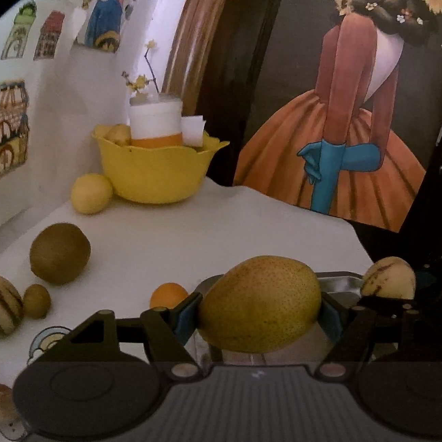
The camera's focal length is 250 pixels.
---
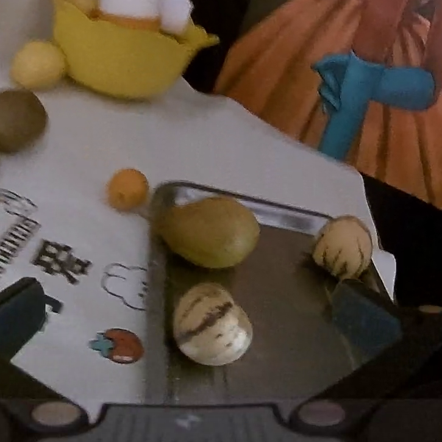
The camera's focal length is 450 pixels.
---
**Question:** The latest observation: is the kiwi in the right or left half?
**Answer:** left

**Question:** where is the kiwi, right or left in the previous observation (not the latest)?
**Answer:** left

